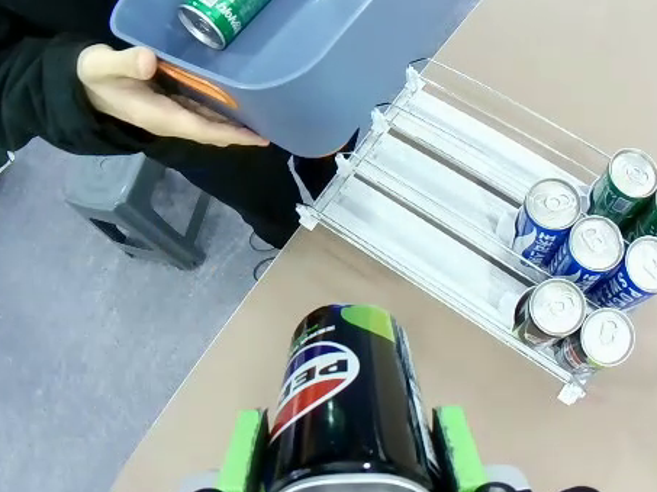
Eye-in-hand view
1. Any dispenser in view? Reply YES or NO.
YES
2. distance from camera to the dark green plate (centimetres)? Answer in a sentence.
I'd need a view that shows the dark green plate, and this one doesn't.
3. does pixel 427,312 sit closer to the lens than the held can does
Reply YES or NO.
NO
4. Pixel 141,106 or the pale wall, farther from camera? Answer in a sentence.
This photo doesn't show any pale wall.
